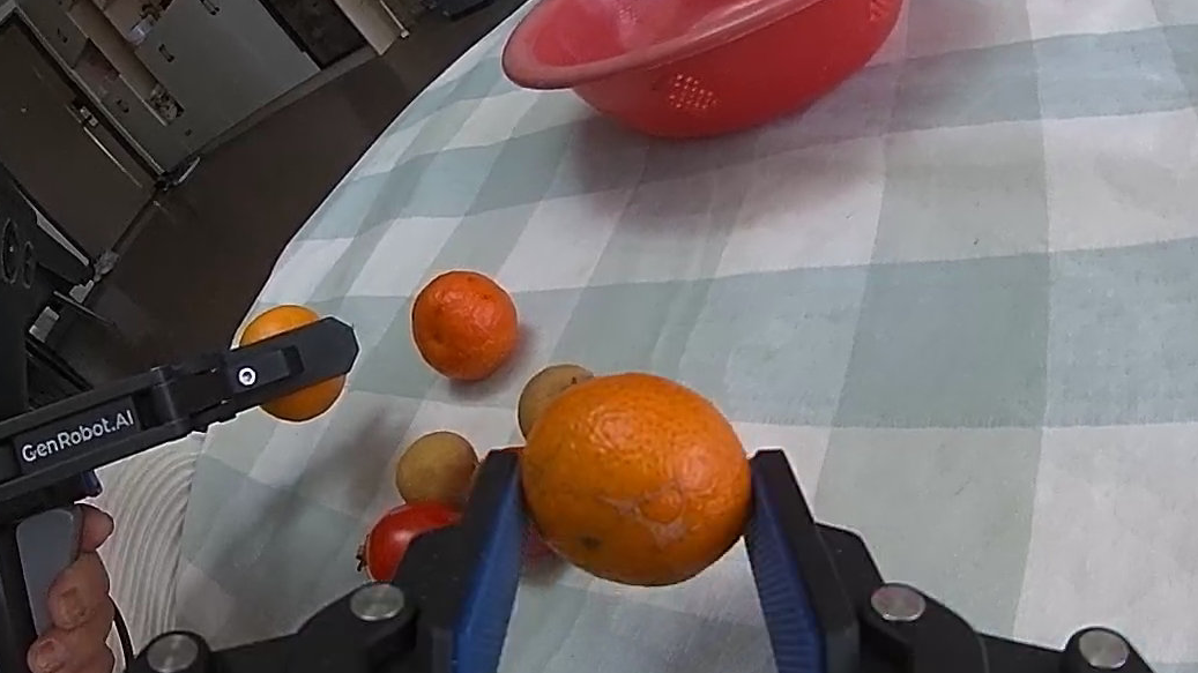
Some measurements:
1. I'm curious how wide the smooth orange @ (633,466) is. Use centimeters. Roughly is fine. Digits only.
4
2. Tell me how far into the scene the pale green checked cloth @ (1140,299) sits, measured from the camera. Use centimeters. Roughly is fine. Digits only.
14
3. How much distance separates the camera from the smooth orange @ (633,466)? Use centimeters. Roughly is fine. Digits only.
10
